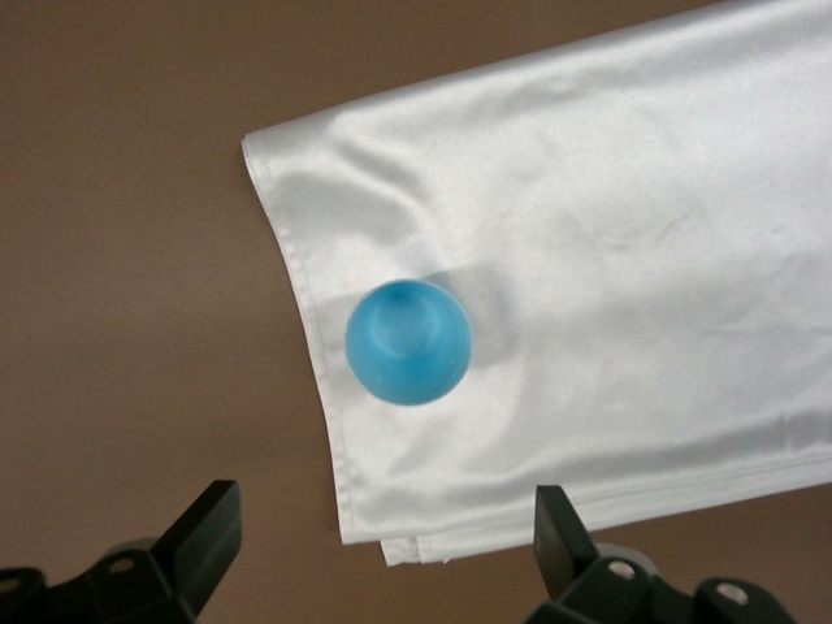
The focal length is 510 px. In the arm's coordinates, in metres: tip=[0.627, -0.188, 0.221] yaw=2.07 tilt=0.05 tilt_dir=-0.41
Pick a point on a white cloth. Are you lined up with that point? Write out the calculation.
White cloth: pixel (616, 195)
Spot straight below the gripper: (411, 398)
Offset right in the picture: about 0.145 m
Offset up in the picture: about 0.122 m
Picture right, in the arm's axes = (cos(yaw), sin(yaw)) = (cos(2.07), sin(2.07)) = (-0.479, 0.878)
Picture up, in the arm's axes = (-sin(yaw), cos(yaw)) = (-0.878, -0.479)
Move = offset right * picture right + offset up * picture up = 0.145 * (-0.479, 0.878) + 0.122 * (-0.878, -0.479) = (-0.177, 0.069) m
New position = tip + move = (0.627, -0.188) + (-0.177, 0.069) = (0.450, -0.119) m
Length of the move = sqrt((-0.177)^2 + 0.069^2) = 0.190 m
Lined up (within 0.02 m)? 0.190 >= 0.02, so no
